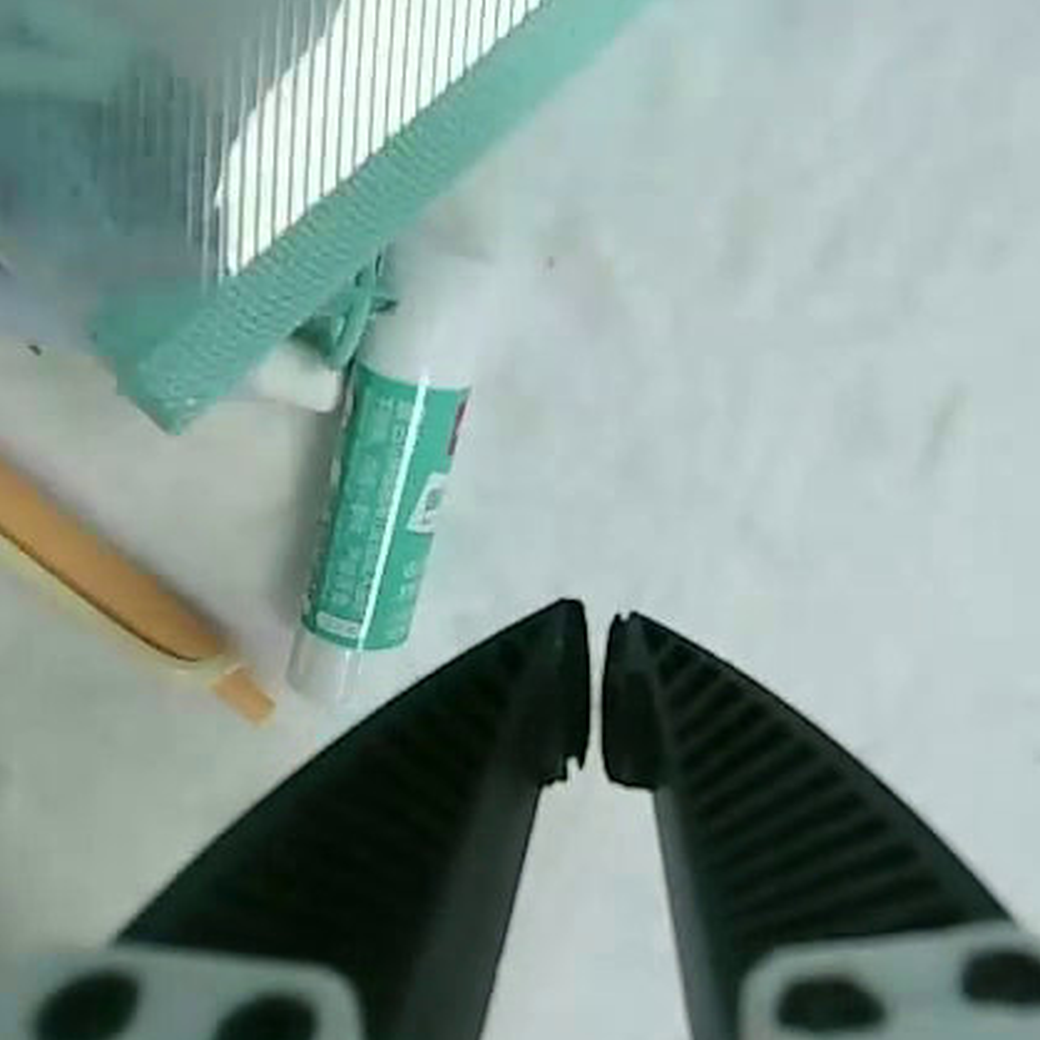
Would the green glue stick near (419, 352) make it through a 4 centimeters-wide passage? Answer yes or no.
yes

How far does the green glue stick near (419, 352) lie from the point of view of this shot in cm? Answer in a sentence.
The green glue stick near (419, 352) sits about 17.4 centimeters away.

